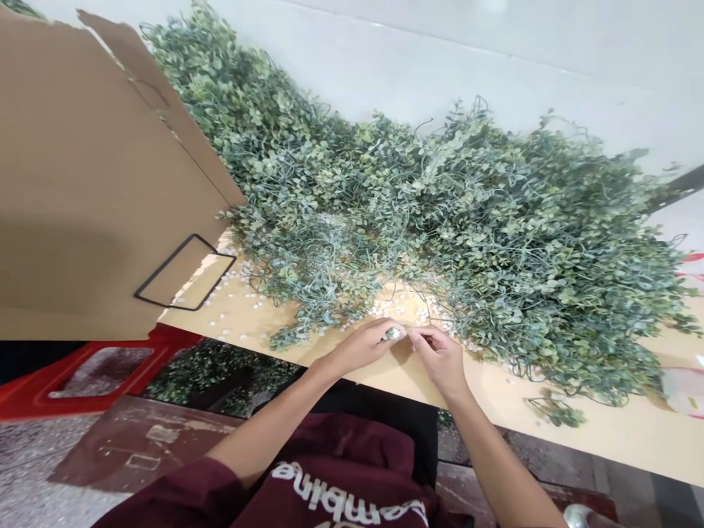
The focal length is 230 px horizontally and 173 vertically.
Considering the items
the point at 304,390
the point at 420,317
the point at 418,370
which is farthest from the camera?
the point at 420,317

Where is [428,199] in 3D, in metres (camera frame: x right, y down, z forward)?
(0.159, -0.175, 0.463)

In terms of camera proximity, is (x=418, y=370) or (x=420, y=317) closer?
(x=418, y=370)

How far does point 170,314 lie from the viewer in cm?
43.5

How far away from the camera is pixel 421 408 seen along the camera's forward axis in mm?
482

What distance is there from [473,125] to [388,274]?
0.386 metres

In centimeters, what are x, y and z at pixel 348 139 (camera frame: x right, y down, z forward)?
(-0.5, -35.0, 50.0)

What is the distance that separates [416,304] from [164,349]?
1.080 m

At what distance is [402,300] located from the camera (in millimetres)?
448

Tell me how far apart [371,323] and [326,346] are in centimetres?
10.8

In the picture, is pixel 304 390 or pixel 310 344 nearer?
pixel 304 390

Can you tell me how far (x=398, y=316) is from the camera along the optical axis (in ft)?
1.430

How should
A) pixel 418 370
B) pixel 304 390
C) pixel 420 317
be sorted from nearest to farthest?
pixel 304 390 → pixel 418 370 → pixel 420 317

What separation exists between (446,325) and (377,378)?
17.3 centimetres

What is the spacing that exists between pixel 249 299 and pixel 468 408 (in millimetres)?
416

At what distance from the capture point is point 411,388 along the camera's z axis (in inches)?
14.46

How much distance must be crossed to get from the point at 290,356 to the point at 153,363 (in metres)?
0.885

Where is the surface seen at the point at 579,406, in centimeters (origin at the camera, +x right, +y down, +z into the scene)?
(37.8, 31.4, 34.7)

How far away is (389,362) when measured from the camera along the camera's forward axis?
15.30 inches

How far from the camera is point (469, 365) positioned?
391mm

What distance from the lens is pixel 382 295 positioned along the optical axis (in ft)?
1.482

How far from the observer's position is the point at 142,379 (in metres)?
0.908

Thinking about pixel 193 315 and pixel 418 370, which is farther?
pixel 193 315
